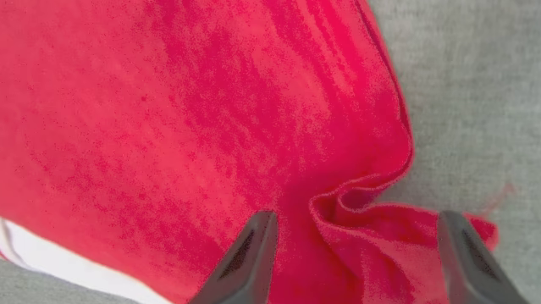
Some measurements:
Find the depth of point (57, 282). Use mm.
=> ~185 mm.
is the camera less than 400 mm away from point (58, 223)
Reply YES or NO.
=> YES.
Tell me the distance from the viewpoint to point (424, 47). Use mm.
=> ~124 mm.
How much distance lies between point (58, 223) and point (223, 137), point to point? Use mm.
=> ~69 mm.
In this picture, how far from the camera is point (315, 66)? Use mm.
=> ~127 mm.
